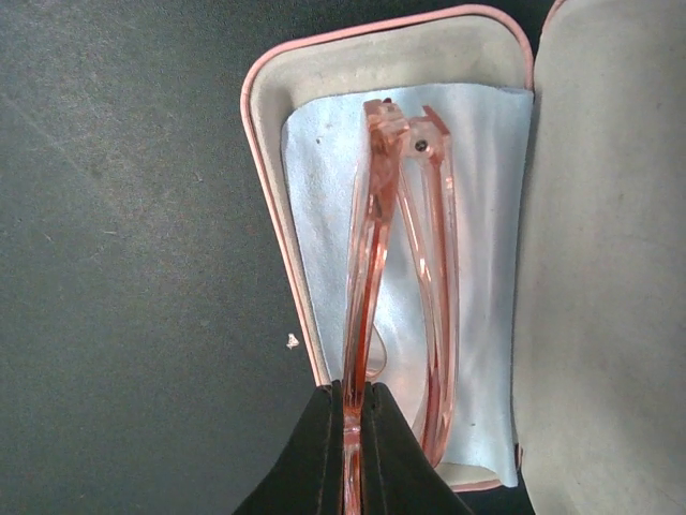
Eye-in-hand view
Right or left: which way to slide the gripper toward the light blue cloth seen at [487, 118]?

right

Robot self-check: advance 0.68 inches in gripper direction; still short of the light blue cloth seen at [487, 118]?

yes

